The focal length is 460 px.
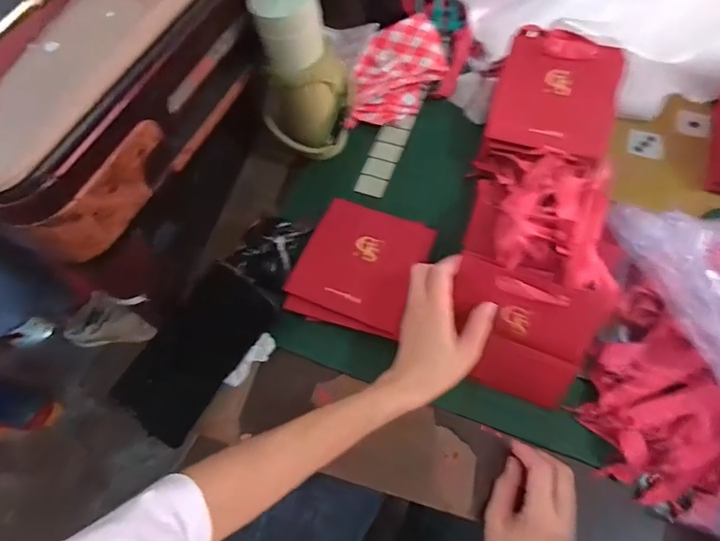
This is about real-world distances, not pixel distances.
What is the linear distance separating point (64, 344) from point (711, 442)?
110.1 cm

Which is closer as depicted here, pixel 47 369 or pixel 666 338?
pixel 666 338

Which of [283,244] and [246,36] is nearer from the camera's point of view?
[246,36]

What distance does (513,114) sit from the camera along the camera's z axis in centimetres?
58.4

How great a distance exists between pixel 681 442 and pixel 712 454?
0.025 metres

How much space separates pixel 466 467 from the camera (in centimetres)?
46.9

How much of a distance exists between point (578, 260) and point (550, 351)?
9.2 cm

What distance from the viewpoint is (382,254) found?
1.829ft

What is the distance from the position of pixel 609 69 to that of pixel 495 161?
6.46 inches

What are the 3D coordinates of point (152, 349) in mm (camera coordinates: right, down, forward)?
(-261, 99, 582)

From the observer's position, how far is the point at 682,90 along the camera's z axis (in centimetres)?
59.2

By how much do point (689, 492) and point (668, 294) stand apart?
0.183 metres

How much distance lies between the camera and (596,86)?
1.836 feet

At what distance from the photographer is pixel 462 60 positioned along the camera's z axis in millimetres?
709

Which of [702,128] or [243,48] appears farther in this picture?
[702,128]

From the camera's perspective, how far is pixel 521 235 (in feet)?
1.439

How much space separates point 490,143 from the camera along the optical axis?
0.592 m

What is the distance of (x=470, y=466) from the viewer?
0.469 meters

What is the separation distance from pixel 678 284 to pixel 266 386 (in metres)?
0.436

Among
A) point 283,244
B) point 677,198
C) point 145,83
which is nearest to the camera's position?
point 145,83

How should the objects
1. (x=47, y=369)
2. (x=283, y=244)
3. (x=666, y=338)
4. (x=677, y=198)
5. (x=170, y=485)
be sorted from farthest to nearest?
(x=47, y=369), (x=677, y=198), (x=283, y=244), (x=666, y=338), (x=170, y=485)

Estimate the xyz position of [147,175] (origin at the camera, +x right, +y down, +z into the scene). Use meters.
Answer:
(-0.204, -0.091, 0.445)

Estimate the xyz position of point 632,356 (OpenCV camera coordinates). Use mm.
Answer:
(279, 88, 476)
